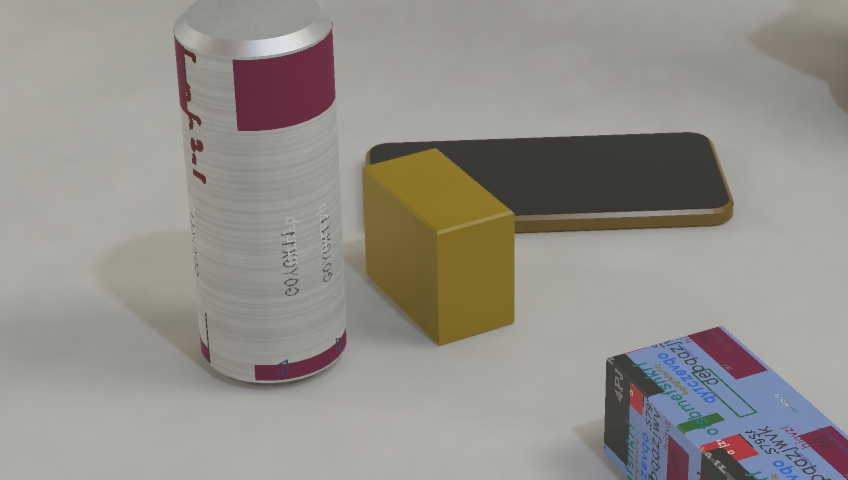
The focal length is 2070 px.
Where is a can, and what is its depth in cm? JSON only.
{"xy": [263, 186], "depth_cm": 69.2}
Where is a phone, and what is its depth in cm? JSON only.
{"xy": [592, 179], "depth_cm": 85.0}
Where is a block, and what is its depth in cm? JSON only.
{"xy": [439, 245], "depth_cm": 73.6}
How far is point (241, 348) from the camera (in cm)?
72.6
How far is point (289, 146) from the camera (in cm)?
68.8
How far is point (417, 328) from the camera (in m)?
0.768
